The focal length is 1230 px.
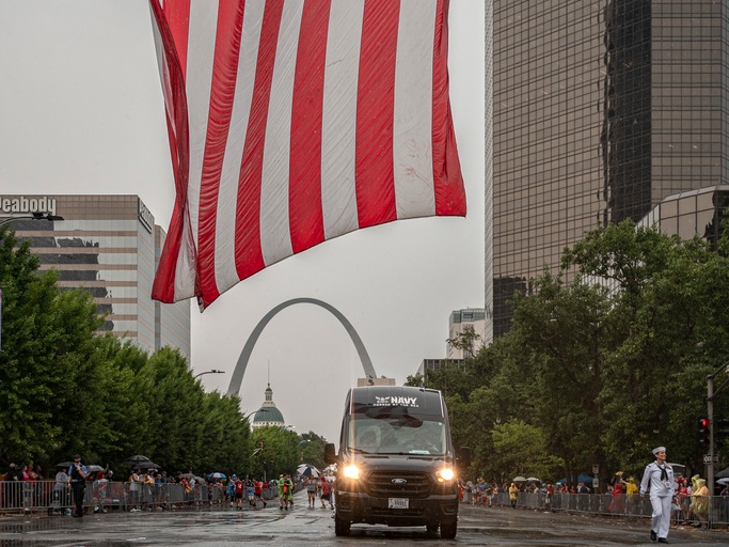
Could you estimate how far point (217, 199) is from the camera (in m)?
14.5

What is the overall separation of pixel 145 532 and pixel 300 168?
8.75m

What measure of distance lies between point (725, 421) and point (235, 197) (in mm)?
23299

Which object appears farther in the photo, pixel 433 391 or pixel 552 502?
pixel 552 502

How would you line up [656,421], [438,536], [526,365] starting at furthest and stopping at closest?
[526,365] → [656,421] → [438,536]

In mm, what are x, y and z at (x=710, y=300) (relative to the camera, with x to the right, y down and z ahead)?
(12964, 1019, 45837)

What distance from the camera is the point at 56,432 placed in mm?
45584

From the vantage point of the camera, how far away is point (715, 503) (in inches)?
1315

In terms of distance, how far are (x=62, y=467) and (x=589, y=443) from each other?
84.6 feet

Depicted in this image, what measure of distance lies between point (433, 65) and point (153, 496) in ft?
129

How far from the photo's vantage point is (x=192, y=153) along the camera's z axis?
14.5m

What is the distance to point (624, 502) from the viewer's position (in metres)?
44.2

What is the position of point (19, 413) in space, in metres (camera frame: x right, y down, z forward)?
(-12.15, 4.95, 43.74)

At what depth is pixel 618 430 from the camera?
50288 mm

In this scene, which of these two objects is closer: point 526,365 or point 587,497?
point 587,497

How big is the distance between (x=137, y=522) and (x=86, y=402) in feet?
73.2

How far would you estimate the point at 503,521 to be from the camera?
108 ft

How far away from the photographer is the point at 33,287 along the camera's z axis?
46106 millimetres

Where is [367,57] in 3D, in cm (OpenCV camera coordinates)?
(4, -244, 1394)

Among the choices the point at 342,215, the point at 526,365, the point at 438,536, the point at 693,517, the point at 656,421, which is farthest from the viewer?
the point at 526,365

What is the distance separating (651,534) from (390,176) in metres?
9.27

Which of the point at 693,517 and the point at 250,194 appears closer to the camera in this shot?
the point at 250,194

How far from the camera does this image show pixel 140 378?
215 feet
